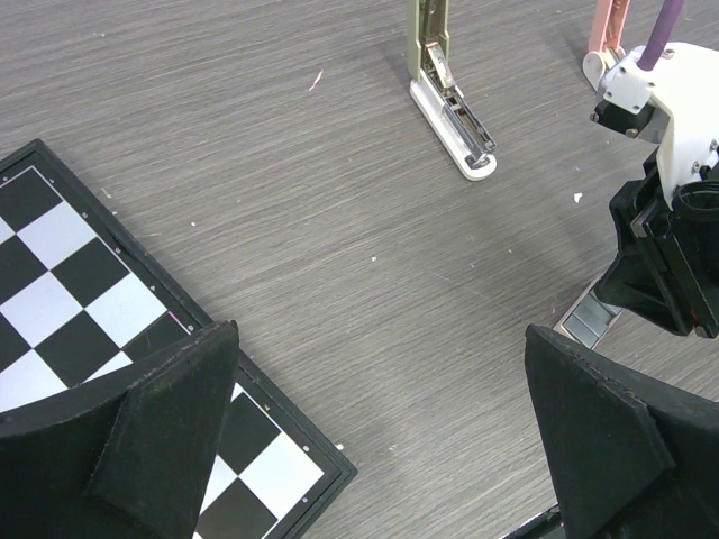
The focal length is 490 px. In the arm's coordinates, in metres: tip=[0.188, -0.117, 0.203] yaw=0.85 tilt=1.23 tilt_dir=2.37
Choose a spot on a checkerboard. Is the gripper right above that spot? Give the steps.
Checkerboard: pixel (49, 303)
Spot straight below the gripper: (344, 396)
Error right in the picture ≈ -0.188 m
Error up in the picture ≈ 0.050 m
Picture right, in the arm's axes = (cos(yaw), sin(yaw)) = (cos(0.85), sin(0.85)) = (0.660, 0.751)
Picture up, in the arm's axes = (-sin(yaw), cos(yaw)) = (-0.751, 0.660)
Move = error right × picture right + error up × picture up = -0.188 × (0.660, 0.751) + 0.050 × (-0.751, 0.660) = (-0.162, -0.108) m
Target = tip + move = (0.188, -0.117) + (-0.162, -0.108) = (0.026, -0.225) m
Length of the move = √((-0.162)² + (-0.108)²) = 0.195 m
Lined up (within 0.02 m)? 0.195 ≥ 0.02, so no
